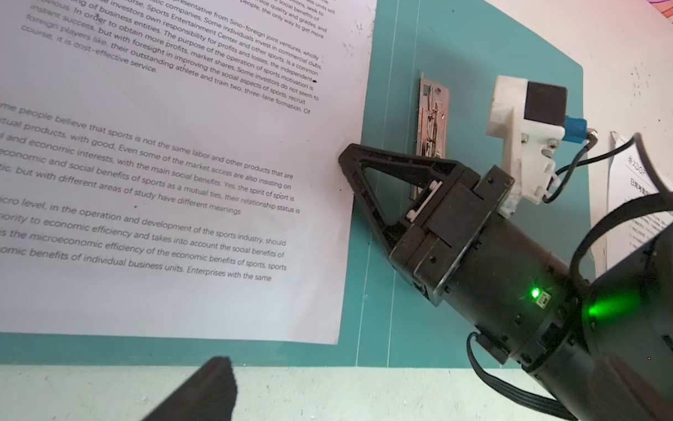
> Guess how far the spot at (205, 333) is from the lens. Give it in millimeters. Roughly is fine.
Depth: 213 mm.
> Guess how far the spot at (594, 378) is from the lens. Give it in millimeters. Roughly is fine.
Depth: 88 mm.
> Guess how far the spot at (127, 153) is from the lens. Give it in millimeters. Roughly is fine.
Depth: 209 mm.
